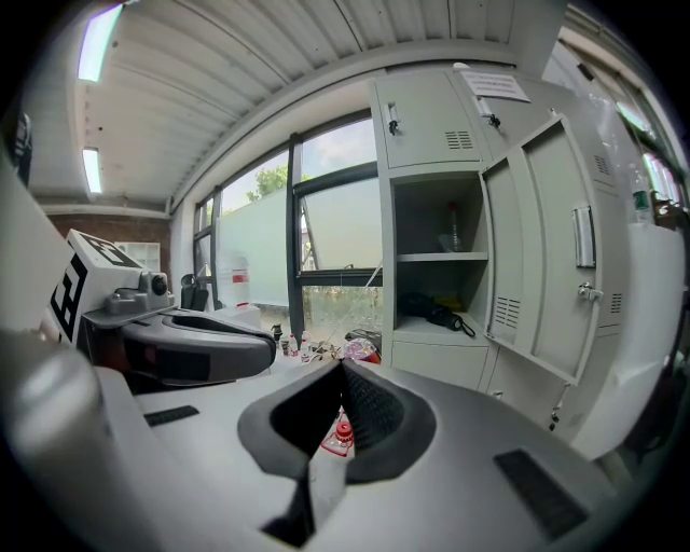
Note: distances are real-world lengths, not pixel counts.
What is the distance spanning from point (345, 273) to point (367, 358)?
62.4cm

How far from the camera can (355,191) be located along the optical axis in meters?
1.278

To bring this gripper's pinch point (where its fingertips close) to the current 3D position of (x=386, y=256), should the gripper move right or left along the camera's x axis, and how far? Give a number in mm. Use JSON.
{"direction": "right", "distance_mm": 116}

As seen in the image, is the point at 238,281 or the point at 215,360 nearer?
the point at 215,360

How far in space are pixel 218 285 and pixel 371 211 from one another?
4.386 feet

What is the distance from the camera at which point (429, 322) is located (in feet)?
1.548

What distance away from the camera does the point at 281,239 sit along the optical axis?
157.6 cm

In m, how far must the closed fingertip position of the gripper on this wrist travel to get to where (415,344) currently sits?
0.377

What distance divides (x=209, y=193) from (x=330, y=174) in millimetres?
2575

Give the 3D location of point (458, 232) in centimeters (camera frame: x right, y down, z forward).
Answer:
(47.1, -18.5, 58.7)

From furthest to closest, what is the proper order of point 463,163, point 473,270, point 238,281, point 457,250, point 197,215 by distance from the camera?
1. point 197,215
2. point 238,281
3. point 457,250
4. point 473,270
5. point 463,163

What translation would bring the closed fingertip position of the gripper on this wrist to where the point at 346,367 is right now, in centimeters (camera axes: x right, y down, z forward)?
(0.8, 0.5, -1.0)

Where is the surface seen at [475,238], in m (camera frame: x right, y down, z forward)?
(0.430, -0.125, 0.447)

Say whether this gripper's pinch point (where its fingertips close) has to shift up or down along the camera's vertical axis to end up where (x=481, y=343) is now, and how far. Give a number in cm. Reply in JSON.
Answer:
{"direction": "down", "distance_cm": 11.8}

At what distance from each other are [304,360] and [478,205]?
1432 millimetres

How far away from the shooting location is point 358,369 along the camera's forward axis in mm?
91

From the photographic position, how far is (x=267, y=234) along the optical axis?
166.0 cm

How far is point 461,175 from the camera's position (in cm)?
33.8

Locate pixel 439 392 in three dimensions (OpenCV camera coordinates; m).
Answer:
(0.042, 0.053, 0.059)

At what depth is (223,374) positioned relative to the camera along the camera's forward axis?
0.080m

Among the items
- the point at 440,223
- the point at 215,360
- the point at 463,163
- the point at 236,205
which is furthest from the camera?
the point at 236,205

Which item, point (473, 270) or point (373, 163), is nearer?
point (473, 270)

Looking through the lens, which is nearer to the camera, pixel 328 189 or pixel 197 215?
pixel 328 189

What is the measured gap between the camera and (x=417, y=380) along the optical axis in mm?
73

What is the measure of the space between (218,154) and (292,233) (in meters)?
1.735

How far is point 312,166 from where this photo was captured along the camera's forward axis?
141.0 centimetres

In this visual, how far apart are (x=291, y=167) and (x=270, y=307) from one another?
1492 mm
